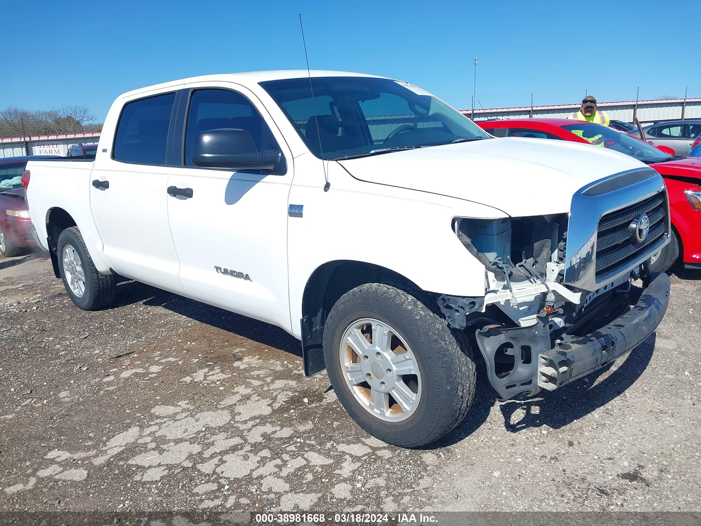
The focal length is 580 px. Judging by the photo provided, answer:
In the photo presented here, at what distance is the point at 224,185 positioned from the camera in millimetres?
3715

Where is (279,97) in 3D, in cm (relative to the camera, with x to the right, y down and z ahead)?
(-44, -103, 361)

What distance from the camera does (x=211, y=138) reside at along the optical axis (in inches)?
126

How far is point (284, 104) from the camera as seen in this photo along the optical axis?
356 cm

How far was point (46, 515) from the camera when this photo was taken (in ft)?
9.16

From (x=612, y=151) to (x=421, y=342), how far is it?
1.97m

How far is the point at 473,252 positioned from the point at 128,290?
16.5 ft

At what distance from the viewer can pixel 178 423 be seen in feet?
11.7

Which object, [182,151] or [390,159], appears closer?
[390,159]

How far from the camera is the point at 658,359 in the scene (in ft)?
13.2

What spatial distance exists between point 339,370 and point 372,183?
106cm

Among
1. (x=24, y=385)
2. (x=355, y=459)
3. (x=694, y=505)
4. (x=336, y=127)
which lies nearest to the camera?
(x=694, y=505)

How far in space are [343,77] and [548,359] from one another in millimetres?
2480

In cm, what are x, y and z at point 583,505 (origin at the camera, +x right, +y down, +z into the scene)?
(104, 108, 258)

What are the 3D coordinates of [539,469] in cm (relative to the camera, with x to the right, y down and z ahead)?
(93, 102, 287)

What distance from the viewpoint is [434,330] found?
8.99ft

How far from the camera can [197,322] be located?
5.41m

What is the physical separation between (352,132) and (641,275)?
197 cm

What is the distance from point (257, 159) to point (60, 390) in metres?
2.34

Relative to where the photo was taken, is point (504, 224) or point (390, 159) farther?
point (390, 159)

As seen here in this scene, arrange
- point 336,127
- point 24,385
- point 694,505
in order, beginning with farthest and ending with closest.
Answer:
point 24,385 → point 336,127 → point 694,505

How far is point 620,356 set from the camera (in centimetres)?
291

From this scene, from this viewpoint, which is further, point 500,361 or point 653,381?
point 653,381
